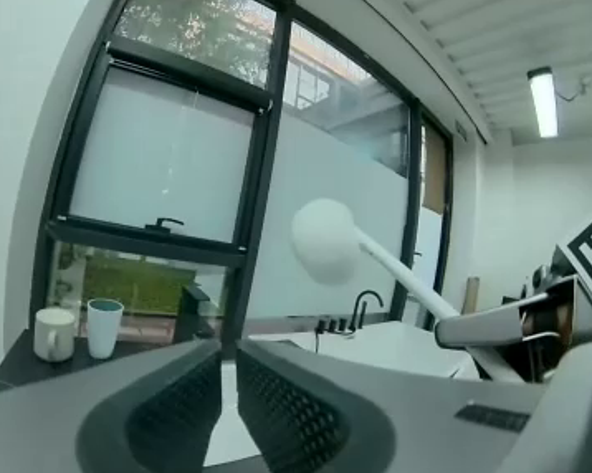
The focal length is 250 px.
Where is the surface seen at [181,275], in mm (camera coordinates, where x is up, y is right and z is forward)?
(-226, -619, 1270)

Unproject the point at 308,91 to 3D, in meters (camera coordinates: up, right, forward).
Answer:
(1.088, 0.135, 1.750)

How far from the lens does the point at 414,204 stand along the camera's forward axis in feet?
8.770

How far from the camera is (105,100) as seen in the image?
90.3 centimetres

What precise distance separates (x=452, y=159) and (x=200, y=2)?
3.541 m

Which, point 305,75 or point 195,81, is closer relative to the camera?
point 195,81

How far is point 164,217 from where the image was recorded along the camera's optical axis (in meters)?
1.173

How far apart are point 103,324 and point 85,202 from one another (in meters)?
0.772

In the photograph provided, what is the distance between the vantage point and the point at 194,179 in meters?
1.264

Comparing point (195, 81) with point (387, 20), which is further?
point (387, 20)

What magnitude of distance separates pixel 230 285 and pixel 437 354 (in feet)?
5.193

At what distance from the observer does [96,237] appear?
2.895ft

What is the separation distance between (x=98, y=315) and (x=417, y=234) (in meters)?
2.955

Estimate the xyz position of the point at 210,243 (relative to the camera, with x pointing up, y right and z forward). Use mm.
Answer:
(-46, -459, 1311)

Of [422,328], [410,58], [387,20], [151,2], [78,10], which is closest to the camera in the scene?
[78,10]

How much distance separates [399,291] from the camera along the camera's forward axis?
2657mm

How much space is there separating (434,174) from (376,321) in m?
1.900

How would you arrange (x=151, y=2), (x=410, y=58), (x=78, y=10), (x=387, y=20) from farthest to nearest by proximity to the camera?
(x=410, y=58)
(x=387, y=20)
(x=151, y=2)
(x=78, y=10)

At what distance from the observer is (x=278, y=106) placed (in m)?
1.485

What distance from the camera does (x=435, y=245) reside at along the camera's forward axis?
10.308 feet

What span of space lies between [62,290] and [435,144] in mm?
3934

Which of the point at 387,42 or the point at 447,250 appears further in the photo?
the point at 447,250

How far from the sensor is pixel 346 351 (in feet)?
5.317
